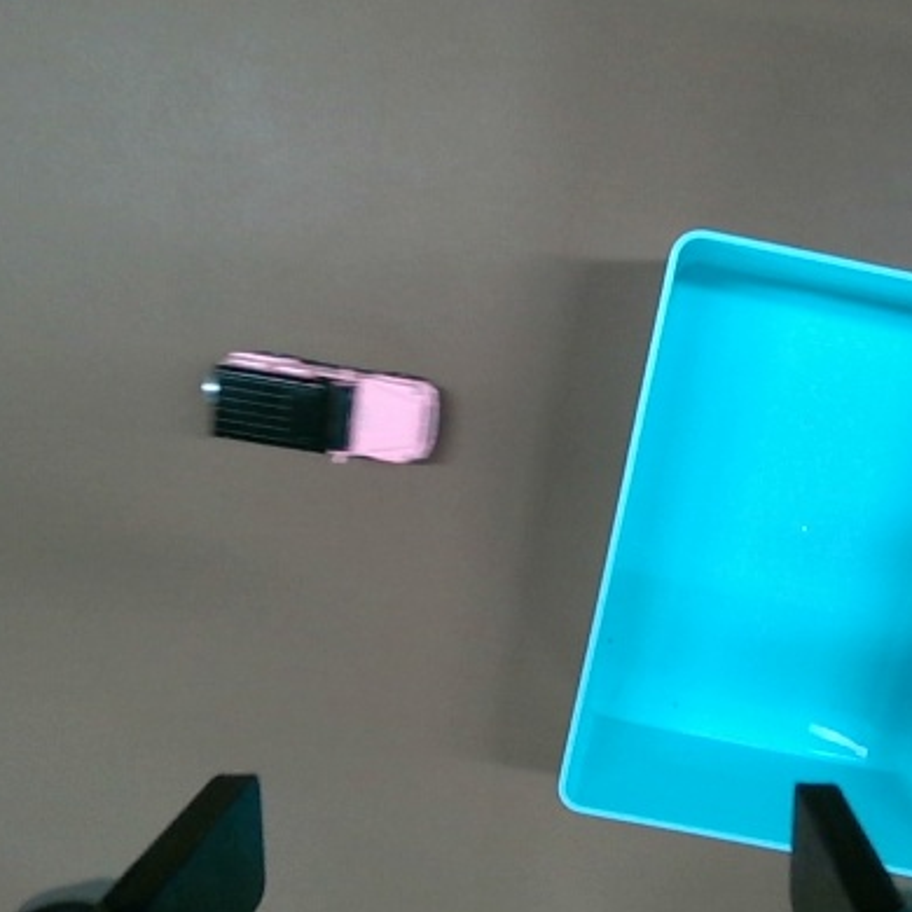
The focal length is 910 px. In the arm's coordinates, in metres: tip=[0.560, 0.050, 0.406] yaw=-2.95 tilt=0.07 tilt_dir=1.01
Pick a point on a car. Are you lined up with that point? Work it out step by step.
Car: at (337, 412)
Going straight down, the gripper lands at: (600, 458)
Gap right in the picture ~ -0.160 m
Gap up in the picture ~ 0.031 m
Picture right, in the arm's axes = (cos(yaw), sin(yaw)) = (cos(-2.95), sin(-2.95)) = (-0.982, -0.190)
Picture up, in the arm's axes = (-sin(yaw), cos(yaw)) = (0.190, -0.982)
Move = gap right * picture right + gap up * picture up = -0.160 * (-0.982, -0.190) + 0.031 * (0.190, -0.982) = (0.163, 0.000) m
Target = tip + move = (0.560, 0.050) + (0.163, 0.000) = (0.723, 0.050) m
Length of the move = sqrt(0.163**2 + 0.000**2) = 0.163 m
Lined up (within 0.02 m)? 0.163 >= 0.02, so no
